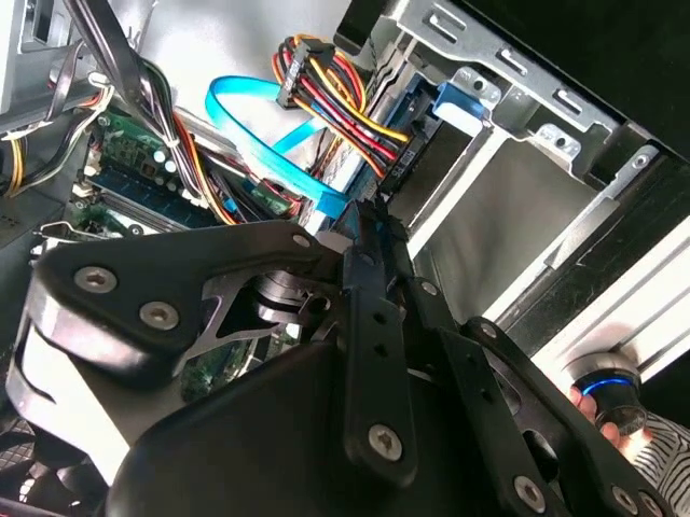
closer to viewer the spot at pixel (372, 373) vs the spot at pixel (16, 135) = the spot at pixel (372, 373)
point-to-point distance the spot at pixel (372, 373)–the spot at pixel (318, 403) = 11 mm
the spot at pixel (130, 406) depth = 66 mm
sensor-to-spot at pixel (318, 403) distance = 74 mm
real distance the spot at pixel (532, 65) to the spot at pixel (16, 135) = 242 mm
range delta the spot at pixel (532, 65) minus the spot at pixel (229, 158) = -135 mm
